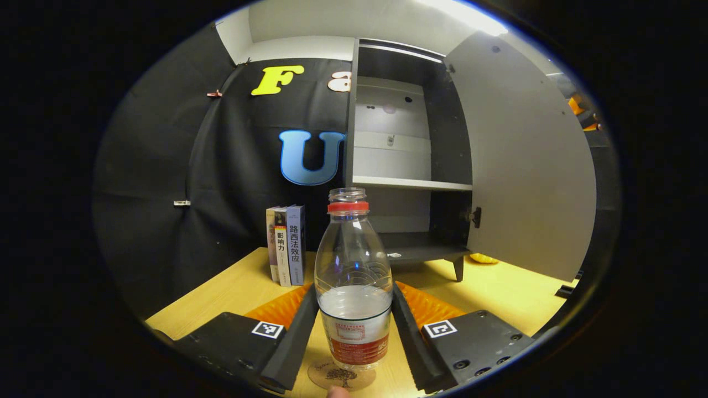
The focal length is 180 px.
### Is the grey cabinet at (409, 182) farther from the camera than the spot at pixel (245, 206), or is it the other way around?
the spot at pixel (245, 206)

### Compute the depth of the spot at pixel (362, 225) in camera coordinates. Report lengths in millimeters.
117 millimeters

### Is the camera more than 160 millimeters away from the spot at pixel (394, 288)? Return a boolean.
false

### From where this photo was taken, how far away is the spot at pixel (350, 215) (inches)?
4.6 inches

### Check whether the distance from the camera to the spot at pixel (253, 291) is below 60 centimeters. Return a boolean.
true

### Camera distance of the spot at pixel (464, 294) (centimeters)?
37.6 centimeters

